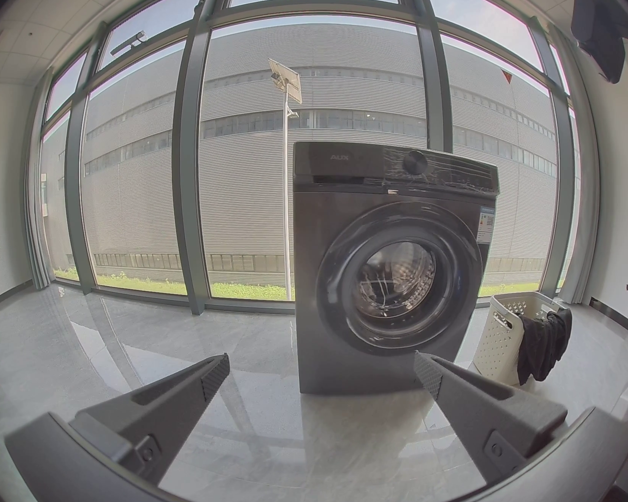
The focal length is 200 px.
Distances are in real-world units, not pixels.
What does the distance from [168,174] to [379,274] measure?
1.402m

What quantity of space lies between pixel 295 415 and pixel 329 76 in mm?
1640

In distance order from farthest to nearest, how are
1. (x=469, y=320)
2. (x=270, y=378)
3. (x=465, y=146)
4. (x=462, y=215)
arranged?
(x=465, y=146)
(x=270, y=378)
(x=469, y=320)
(x=462, y=215)

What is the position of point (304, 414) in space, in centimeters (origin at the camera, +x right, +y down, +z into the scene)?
(-3.5, 57.1, 56.4)

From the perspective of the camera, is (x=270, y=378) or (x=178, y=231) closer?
(x=270, y=378)

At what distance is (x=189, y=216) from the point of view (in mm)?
1067

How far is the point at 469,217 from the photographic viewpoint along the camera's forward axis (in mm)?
453

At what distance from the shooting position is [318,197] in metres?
0.461

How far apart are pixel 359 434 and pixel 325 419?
0.129 m

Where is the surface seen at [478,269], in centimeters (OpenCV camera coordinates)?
(49.8, 5.2, 48.9)

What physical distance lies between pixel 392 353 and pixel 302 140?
1.116m

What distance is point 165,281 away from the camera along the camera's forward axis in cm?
129.6

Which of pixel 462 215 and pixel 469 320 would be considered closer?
pixel 462 215

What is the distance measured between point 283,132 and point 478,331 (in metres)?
1.645

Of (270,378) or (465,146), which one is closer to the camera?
(270,378)

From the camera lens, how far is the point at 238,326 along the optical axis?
1.087m

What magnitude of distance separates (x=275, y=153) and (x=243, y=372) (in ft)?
3.734

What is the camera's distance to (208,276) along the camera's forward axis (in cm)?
126.5

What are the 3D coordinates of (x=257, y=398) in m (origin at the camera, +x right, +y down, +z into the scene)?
(-0.217, 0.558, 0.619)

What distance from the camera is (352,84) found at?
933 mm

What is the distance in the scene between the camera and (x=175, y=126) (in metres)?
0.880

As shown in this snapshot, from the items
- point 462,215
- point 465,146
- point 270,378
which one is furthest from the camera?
point 465,146

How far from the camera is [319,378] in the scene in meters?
0.604
